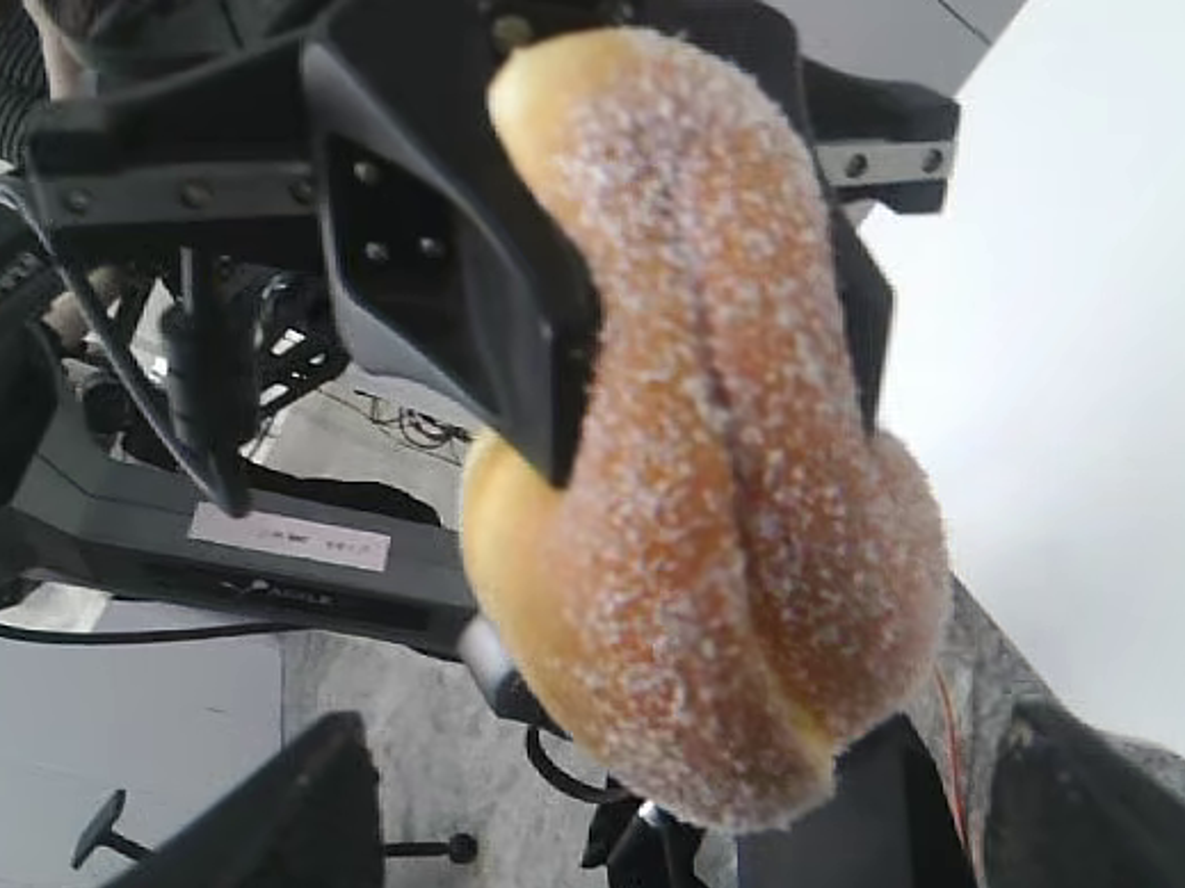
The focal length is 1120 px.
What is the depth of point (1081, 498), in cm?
55.2
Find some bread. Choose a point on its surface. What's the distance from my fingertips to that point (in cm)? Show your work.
Where the fingertips would meet: pixel (676, 740), depth ≈ 12.1 cm
Bread: pixel (720, 606), depth ≈ 10.1 cm
Ahead = object depth - fingertip depth = 10.1 - 12.1 = -2.0 cm
Right of the fingertips ≈ 0.4 cm
Down from the fingertips ≈ -1.6 cm
Straight-line distance = √(ahead² + right² + down²) = √((-2.0)² + 0.4² + (-1.6)²) = 2.6 cm
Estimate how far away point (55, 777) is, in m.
2.691
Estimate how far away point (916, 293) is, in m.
0.726
